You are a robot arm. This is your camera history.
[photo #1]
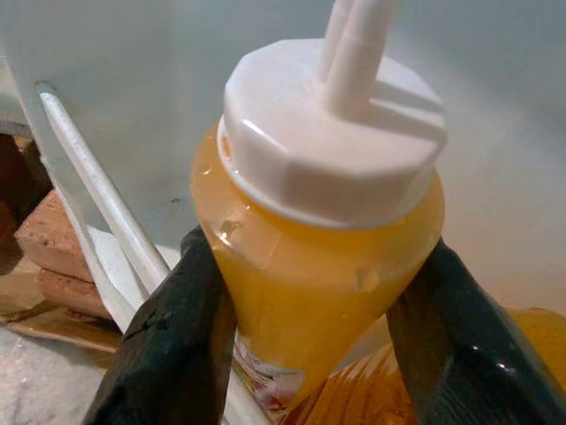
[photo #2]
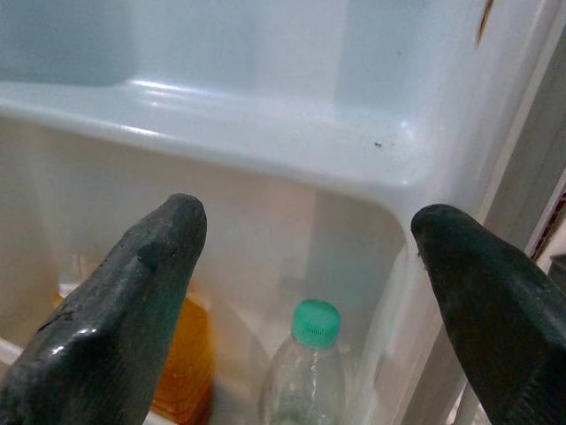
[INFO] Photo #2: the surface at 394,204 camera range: 13.0 centimeters
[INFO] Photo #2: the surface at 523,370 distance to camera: 6.1 centimeters
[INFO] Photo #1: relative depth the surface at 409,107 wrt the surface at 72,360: -43.1 centimeters
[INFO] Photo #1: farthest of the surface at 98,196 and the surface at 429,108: the surface at 98,196
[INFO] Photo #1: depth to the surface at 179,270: 6.7 centimeters
